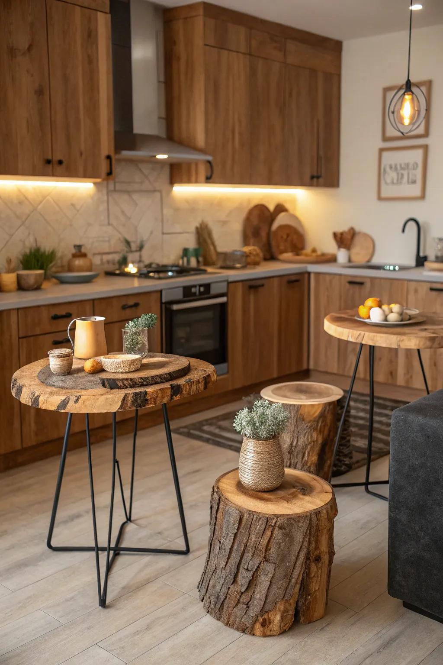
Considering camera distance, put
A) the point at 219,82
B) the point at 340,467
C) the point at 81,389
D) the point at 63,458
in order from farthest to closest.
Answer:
the point at 219,82 → the point at 340,467 → the point at 63,458 → the point at 81,389

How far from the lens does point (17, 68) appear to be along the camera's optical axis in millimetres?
3695

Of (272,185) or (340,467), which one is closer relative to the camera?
(340,467)

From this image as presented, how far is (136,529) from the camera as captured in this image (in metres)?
3.00

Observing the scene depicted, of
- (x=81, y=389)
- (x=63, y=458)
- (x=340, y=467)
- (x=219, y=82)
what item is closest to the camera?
(x=81, y=389)

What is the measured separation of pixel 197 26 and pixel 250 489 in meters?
3.52

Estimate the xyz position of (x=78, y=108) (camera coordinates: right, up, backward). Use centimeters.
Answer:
(-83, 130, -402)

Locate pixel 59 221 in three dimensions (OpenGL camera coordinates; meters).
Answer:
(-1.04, 0.71, -4.44)

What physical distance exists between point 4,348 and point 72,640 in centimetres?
169

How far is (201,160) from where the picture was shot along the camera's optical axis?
477 cm

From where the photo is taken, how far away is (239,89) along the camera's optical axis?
5012 millimetres

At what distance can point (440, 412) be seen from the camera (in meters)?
2.22

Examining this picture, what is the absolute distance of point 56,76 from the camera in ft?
12.8

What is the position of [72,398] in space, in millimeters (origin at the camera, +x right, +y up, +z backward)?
(-449, -200, -2094)

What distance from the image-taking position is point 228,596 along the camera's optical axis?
2.27 metres

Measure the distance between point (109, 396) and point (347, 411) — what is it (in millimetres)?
1729

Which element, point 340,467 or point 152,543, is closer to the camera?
point 152,543

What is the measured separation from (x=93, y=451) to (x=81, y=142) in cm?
180

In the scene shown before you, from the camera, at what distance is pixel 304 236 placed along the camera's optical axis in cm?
618

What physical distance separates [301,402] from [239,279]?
183 cm

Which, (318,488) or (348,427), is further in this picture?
(348,427)

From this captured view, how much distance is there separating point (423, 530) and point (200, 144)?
10.9 ft

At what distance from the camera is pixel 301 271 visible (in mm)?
5383
